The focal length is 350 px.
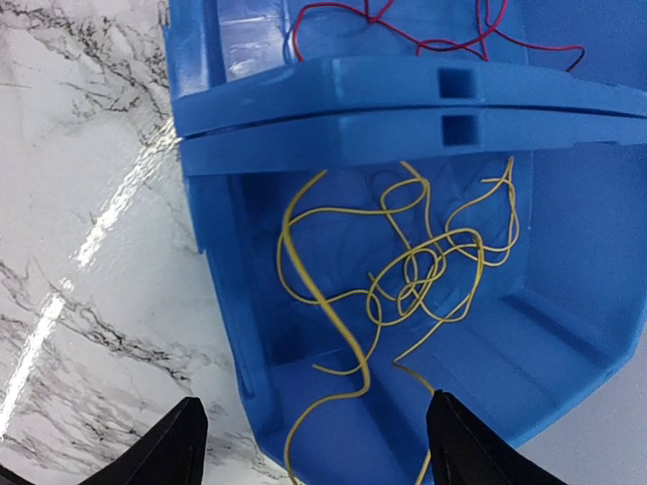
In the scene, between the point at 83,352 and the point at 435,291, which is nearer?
the point at 83,352

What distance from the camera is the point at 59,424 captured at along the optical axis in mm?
178

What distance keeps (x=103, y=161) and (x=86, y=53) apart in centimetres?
5.7

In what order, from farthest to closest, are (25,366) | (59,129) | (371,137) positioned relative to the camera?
(25,366)
(59,129)
(371,137)

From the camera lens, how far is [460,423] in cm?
7.5

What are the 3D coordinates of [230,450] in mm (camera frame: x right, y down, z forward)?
(-62, 156, 221)

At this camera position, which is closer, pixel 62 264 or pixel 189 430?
pixel 189 430

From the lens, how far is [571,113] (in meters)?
0.078

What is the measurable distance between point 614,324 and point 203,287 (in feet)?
0.831

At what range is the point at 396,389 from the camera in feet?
0.565

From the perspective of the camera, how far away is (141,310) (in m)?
0.174

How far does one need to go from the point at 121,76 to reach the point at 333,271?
0.152 meters

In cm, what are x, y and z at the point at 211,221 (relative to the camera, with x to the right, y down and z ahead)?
(-3.6, -0.6, 11.7)

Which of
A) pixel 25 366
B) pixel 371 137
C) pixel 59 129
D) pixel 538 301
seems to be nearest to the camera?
pixel 371 137

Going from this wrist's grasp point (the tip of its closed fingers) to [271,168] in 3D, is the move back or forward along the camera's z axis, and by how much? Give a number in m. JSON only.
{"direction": "back", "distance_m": 0.018}

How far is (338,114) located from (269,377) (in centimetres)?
12.1

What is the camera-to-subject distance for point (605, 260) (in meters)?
0.166

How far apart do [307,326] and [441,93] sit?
15.7cm

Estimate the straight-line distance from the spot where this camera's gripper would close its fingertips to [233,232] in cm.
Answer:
6.8

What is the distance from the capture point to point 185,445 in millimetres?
80

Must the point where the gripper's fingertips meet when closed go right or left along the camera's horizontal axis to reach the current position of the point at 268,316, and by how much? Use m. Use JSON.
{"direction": "left", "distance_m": 0.027}

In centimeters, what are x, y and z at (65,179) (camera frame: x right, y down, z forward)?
(-12.7, -3.1, 14.4)

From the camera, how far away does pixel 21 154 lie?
5.20 inches

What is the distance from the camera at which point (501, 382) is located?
162 millimetres

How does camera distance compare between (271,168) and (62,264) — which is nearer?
(271,168)

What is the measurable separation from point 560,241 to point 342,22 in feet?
0.651

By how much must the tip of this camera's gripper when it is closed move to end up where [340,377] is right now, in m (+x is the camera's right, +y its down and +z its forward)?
(0.013, 0.026, 0.093)
